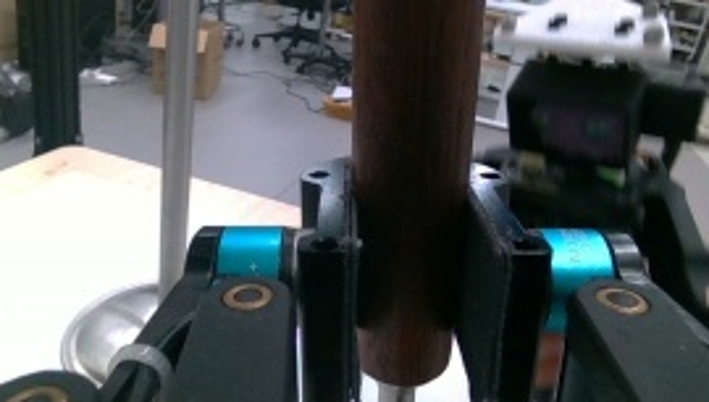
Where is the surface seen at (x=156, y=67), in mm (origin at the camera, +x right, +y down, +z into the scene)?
(-1015, -686, 2874)

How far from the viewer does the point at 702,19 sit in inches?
171.84

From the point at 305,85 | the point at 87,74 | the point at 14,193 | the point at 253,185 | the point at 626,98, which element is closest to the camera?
the point at 626,98

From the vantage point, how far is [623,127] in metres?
0.167

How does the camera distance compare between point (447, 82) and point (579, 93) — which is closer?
point (447, 82)

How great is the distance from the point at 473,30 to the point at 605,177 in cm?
12.4

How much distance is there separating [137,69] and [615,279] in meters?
3.556

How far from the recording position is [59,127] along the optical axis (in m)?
1.361

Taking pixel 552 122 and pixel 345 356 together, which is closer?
pixel 345 356

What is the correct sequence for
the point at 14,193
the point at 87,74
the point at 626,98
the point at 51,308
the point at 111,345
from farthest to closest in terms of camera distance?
the point at 87,74 > the point at 14,193 > the point at 51,308 > the point at 111,345 > the point at 626,98

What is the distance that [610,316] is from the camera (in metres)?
0.068

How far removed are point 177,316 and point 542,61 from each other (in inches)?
5.75

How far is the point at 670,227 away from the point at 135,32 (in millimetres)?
3681

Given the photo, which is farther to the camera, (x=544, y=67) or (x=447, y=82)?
(x=544, y=67)

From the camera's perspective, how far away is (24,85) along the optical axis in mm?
2239

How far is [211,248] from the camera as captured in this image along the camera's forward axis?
86 millimetres

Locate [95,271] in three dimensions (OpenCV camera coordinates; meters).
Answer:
(-0.222, 0.061, 0.485)

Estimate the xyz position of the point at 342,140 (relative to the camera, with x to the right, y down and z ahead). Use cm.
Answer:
(-5.8, -29.6, 277.4)

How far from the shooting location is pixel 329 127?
2.897 metres

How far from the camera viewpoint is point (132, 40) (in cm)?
336.5

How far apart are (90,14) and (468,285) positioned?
12.011 feet

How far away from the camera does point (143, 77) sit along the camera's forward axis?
3.209 metres

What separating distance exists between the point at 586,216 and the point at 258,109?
9.590 feet
